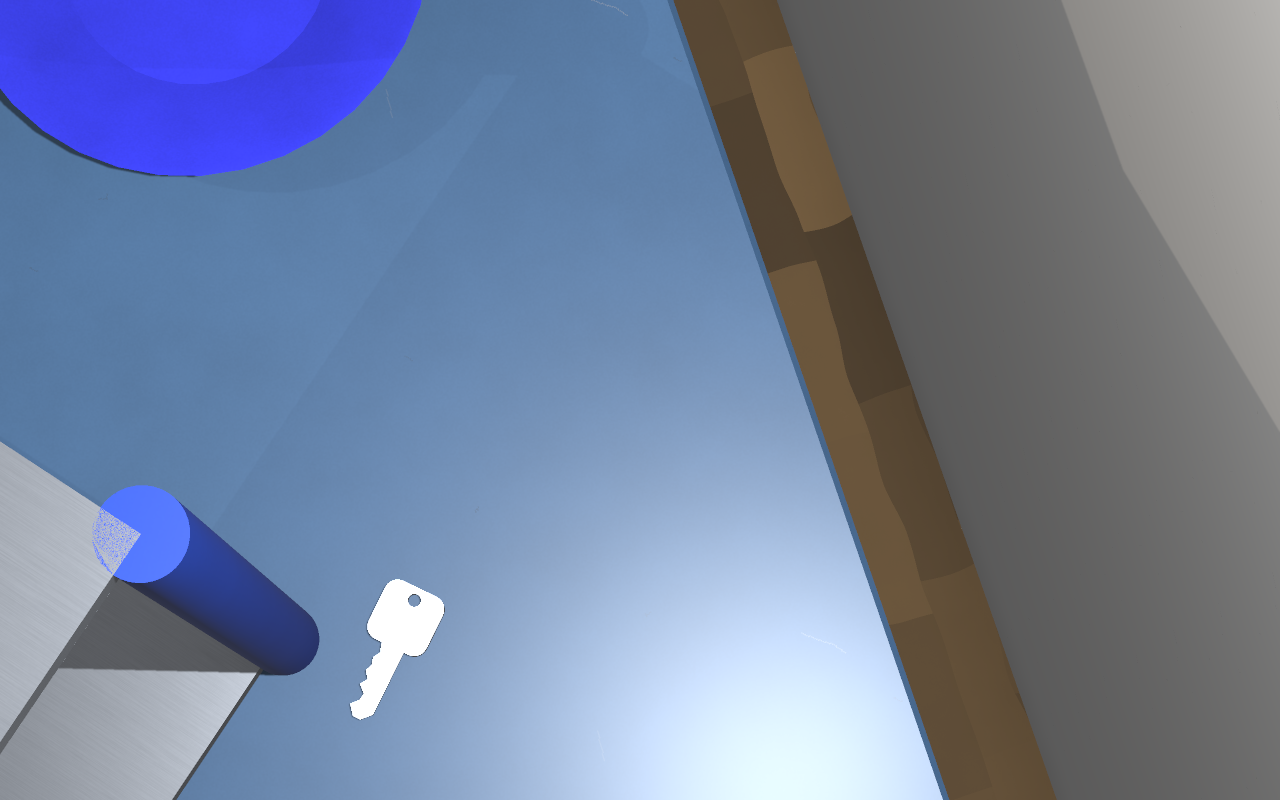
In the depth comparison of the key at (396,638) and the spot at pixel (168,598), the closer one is the spot at pixel (168,598).
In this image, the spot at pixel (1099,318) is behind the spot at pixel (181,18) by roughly 230 mm.
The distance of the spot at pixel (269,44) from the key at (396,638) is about 190 mm.
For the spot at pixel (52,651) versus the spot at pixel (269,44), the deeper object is the spot at pixel (269,44).
